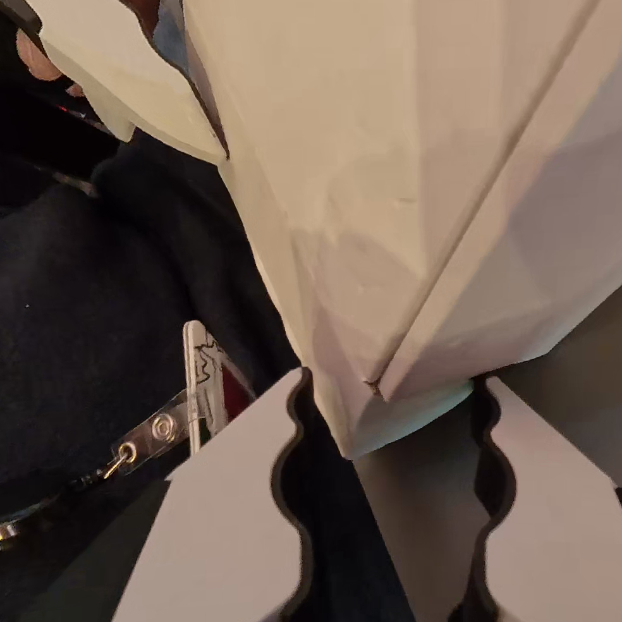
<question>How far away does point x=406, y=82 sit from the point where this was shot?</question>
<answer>~0.082 m</answer>
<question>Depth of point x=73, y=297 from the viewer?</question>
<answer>~0.242 m</answer>
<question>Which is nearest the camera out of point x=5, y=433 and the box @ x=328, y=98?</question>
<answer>The box @ x=328, y=98</answer>
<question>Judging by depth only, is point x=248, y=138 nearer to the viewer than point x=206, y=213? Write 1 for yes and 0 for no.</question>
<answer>1</answer>
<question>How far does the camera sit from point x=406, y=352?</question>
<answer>~0.100 m</answer>
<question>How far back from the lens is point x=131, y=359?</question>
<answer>~0.230 m</answer>
